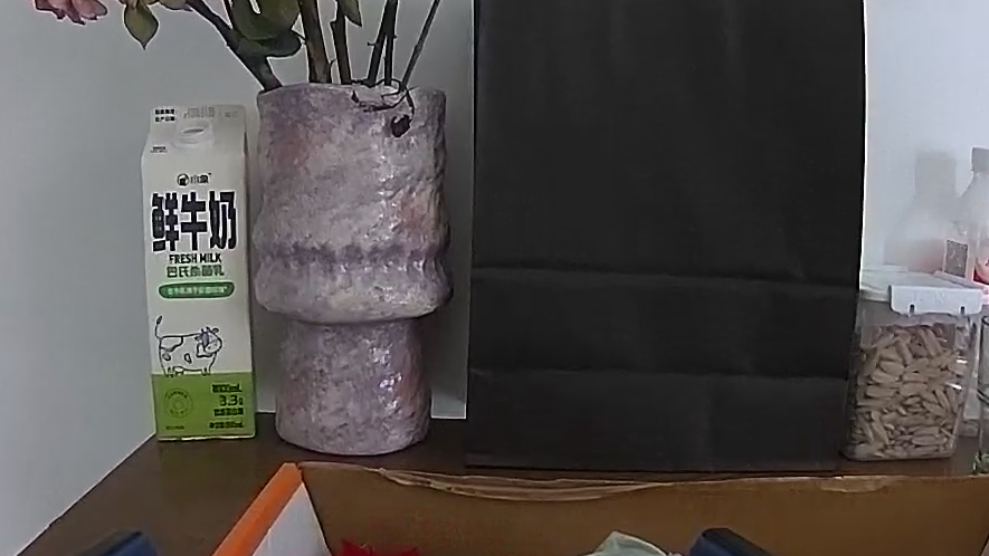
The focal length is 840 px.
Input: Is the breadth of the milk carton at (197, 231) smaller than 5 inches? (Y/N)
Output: Y.
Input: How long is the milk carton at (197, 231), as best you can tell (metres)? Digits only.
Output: 0.233
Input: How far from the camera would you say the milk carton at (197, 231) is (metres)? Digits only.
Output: 0.546
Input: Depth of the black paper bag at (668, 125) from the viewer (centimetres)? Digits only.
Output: 49.5
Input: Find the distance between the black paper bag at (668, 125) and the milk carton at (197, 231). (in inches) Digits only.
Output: 12.4
